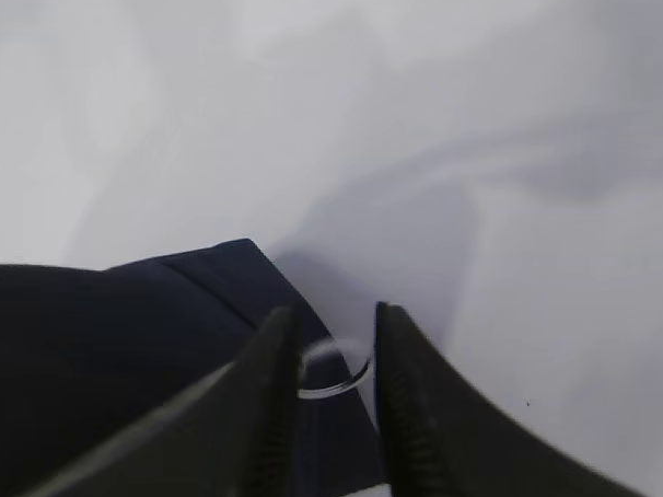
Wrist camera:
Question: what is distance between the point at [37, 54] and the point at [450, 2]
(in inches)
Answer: 12.9

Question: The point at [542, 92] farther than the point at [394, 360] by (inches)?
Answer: 6.1

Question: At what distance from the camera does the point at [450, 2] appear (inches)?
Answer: 11.0

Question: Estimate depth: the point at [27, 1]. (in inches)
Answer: 17.7

